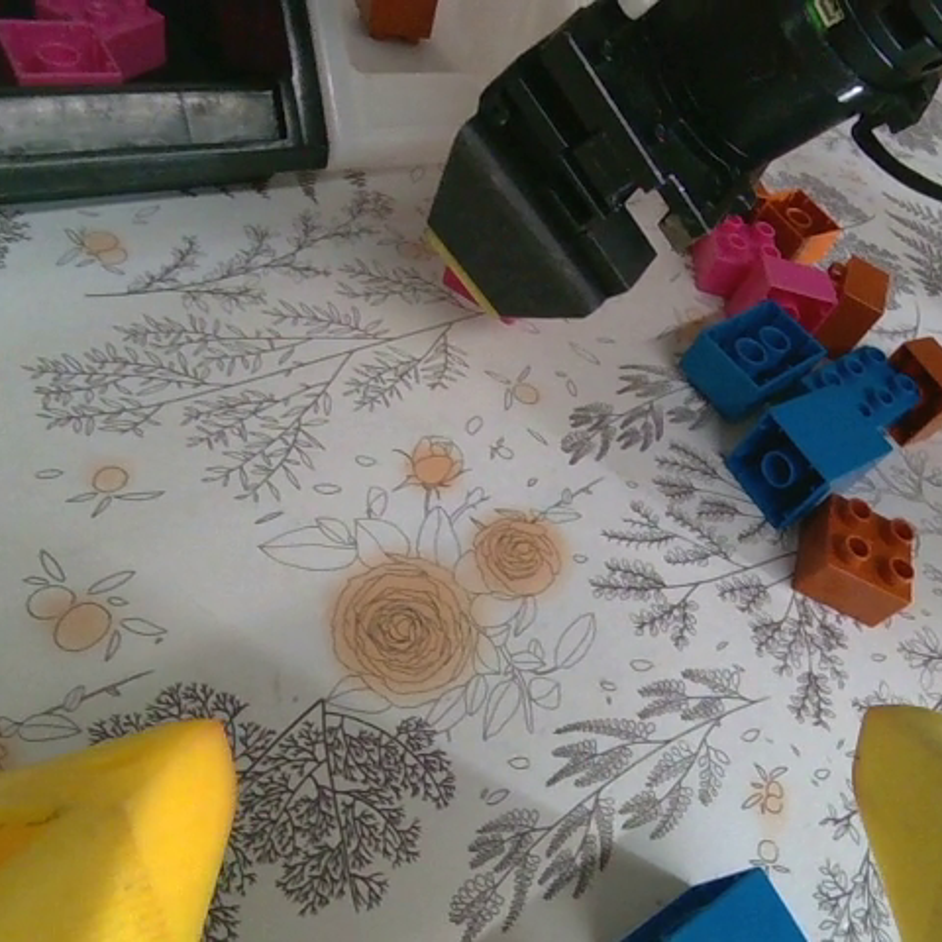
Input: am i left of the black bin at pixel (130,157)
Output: No
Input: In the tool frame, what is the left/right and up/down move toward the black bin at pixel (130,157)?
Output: Move 126 millimeters left and 57 millimeters up.
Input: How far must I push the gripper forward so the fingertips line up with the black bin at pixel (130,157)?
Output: Around 183 millimeters to go.
